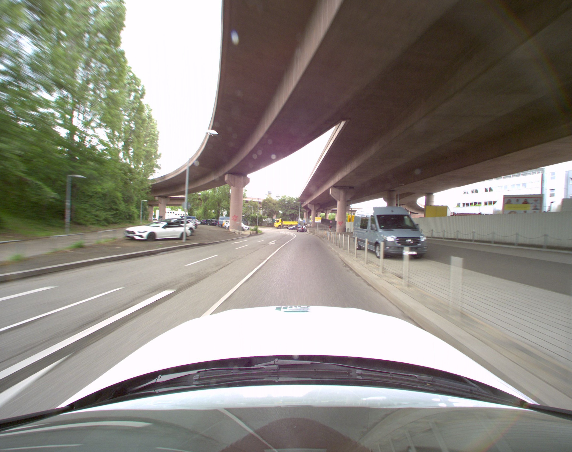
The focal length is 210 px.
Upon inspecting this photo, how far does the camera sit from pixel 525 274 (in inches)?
259

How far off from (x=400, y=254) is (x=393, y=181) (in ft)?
142

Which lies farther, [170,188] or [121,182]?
[170,188]

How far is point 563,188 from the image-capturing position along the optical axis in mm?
51052

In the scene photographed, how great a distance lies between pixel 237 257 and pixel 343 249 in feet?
19.7

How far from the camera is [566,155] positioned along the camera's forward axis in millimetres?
22179

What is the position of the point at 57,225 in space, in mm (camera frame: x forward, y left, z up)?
(17269, 18731, -58)

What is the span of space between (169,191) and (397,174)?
191 feet

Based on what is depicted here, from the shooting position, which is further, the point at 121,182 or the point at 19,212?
the point at 121,182

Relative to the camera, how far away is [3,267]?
617 centimetres

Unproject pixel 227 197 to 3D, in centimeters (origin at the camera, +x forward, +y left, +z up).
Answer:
(6784, 1979, 847)

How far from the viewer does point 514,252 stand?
1207 centimetres

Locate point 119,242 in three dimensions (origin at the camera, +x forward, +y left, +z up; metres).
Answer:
(13.30, 10.57, -1.08)

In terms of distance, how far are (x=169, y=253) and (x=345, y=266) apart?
8.87m

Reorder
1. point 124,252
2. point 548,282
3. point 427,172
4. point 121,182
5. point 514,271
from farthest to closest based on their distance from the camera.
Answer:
point 427,172, point 121,182, point 124,252, point 514,271, point 548,282

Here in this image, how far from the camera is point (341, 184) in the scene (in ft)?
146

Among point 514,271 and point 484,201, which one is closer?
point 514,271

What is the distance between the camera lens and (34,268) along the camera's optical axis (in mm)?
6411

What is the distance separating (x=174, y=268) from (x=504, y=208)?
90.4ft

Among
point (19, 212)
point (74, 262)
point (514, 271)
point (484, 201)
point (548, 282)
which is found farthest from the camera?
point (484, 201)

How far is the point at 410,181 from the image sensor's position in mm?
40816

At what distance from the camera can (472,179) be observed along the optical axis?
35062mm

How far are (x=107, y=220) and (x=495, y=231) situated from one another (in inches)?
1596
